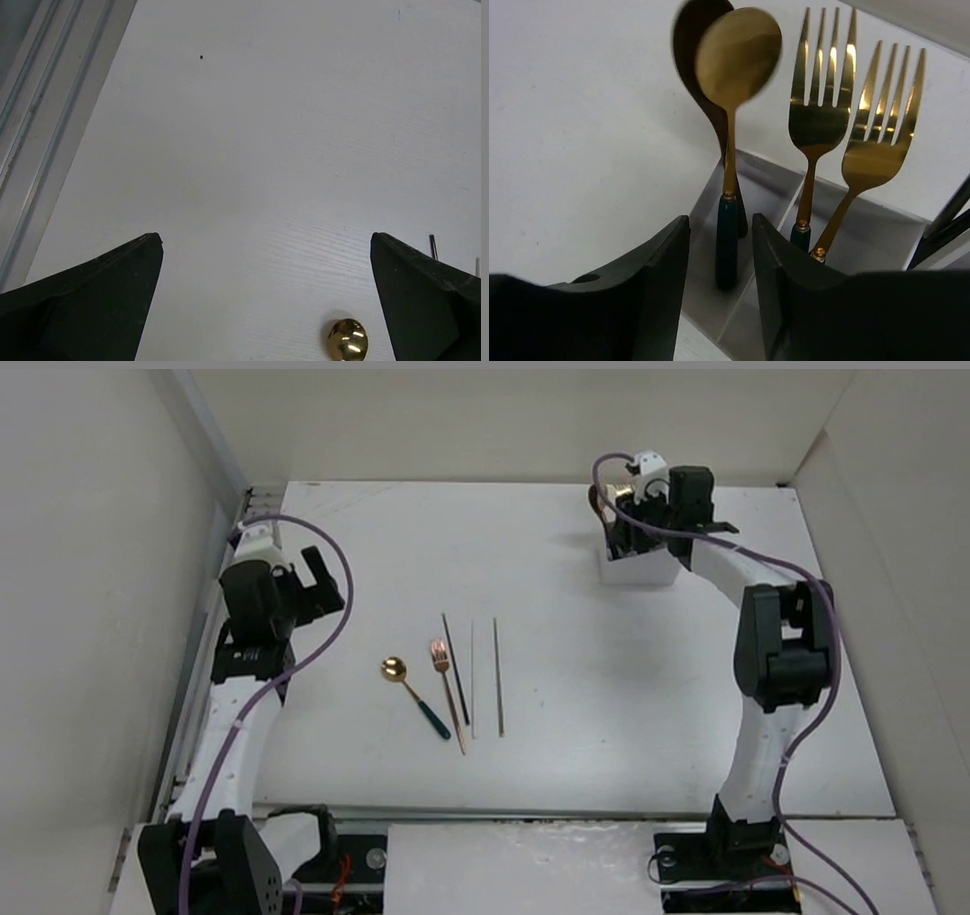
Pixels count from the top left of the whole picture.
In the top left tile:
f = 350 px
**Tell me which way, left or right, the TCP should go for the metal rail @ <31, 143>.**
The metal rail @ <31, 143>? left.

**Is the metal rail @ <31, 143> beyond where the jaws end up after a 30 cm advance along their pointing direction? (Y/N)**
N

